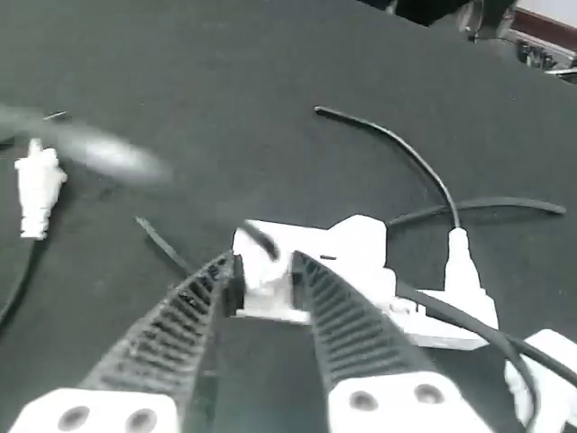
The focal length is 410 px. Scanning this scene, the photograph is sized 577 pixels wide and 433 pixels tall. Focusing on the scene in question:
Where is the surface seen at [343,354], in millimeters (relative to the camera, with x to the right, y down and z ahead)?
(13, 31, 89)

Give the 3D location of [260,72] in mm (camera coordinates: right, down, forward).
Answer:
(-16, -91, 273)

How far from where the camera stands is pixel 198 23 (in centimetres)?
28.9

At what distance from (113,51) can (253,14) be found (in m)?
0.102

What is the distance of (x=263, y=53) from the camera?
28.2cm

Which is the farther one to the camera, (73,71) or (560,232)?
(73,71)

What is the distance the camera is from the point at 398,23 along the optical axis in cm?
30.9

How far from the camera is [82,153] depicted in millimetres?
232

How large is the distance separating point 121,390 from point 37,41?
0.891 feet

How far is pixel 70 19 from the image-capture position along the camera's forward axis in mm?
281

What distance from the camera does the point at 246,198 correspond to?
229 millimetres

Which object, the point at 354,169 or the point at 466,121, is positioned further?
the point at 466,121

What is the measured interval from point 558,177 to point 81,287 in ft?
0.918

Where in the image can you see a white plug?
(268, 290)

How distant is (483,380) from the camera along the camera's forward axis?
0.195 meters

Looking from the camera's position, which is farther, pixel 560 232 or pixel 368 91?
pixel 368 91

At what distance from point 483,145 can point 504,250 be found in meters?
0.071

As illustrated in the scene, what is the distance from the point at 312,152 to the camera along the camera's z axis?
0.813 ft
